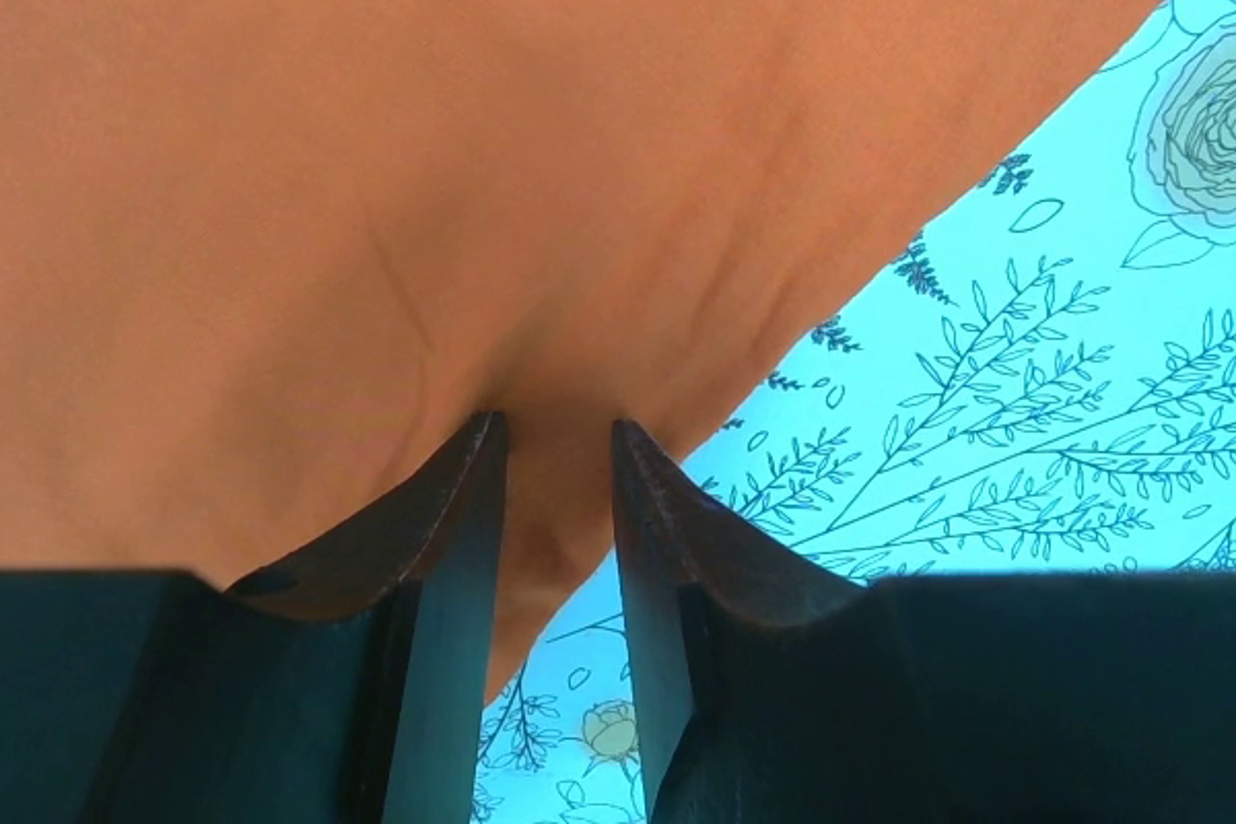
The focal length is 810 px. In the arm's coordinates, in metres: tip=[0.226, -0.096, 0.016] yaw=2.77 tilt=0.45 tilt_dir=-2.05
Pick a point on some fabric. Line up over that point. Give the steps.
Fabric: at (1016, 402)
Spot straight below the gripper: (554, 430)
Offset right in the picture ~ 0.089 m
Offset up in the picture ~ 0.003 m
Picture right, in the arm's axes = (cos(yaw), sin(yaw)) = (cos(2.77), sin(2.77)) = (-0.932, 0.363)
Picture up, in the arm's axes = (-sin(yaw), cos(yaw)) = (-0.363, -0.932)
Move = offset right * picture right + offset up * picture up = 0.089 * (-0.932, 0.363) + 0.003 * (-0.363, -0.932) = (-0.084, 0.030) m
Target = tip + move = (0.226, -0.096) + (-0.084, 0.030) = (0.142, -0.066) m
Length of the move = sqrt((-0.084)**2 + 0.030**2) = 0.089 m
Already lined up (within 0.02 m)? 0.089 >= 0.02, so no
